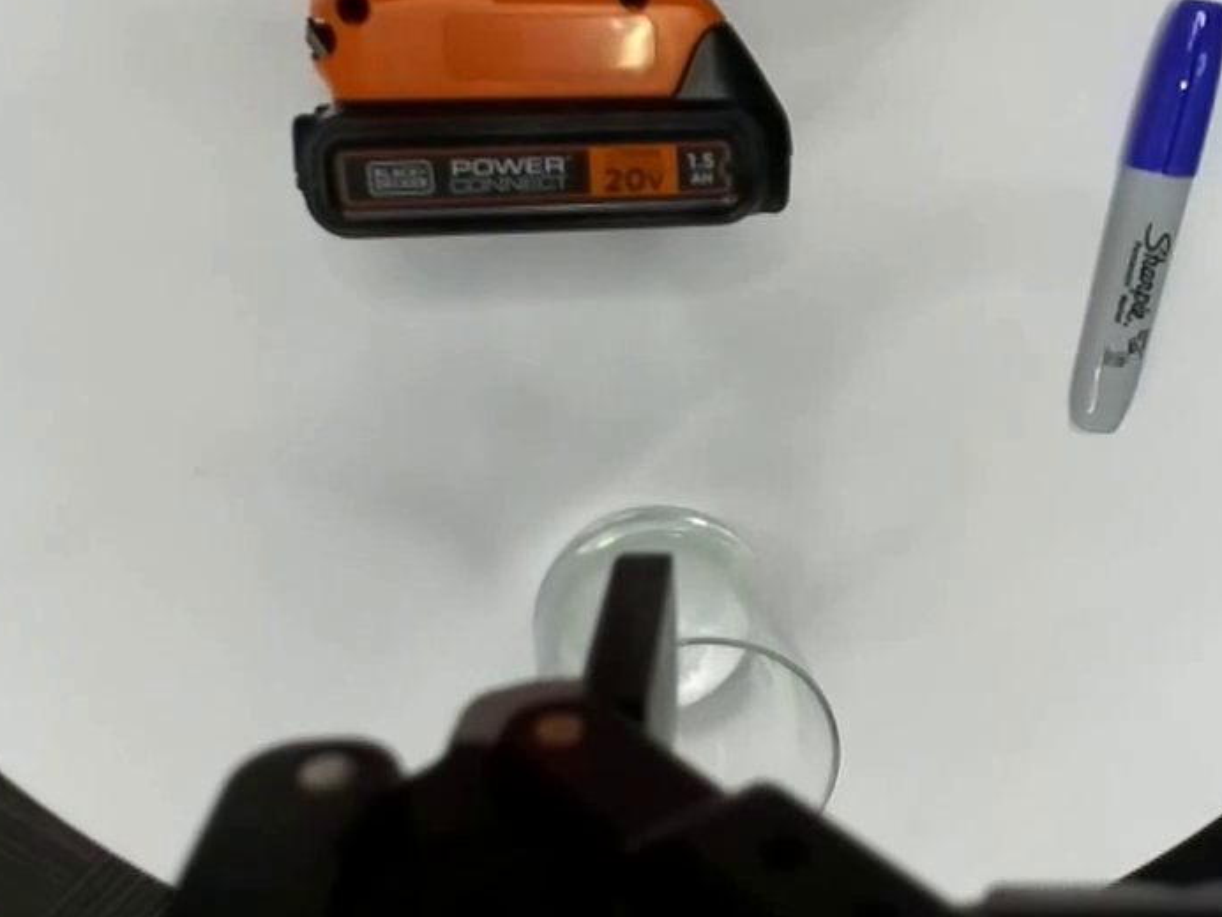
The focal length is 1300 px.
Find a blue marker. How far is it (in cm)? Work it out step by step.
Position in the image: (1185, 60)
Opposite edges: (1089, 431), (1202, 0)
Apparent span = √((1202 − 1089)² + (431 − 0)²) = 446 px
True span ≈ 13.4 cm
Depth = focal length × true span ÷ apparent span = 1300 × 13.4 ÷ 446 = 39.1 cm
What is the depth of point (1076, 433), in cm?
43.3
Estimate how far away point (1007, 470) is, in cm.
43.3
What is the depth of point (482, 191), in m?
0.292
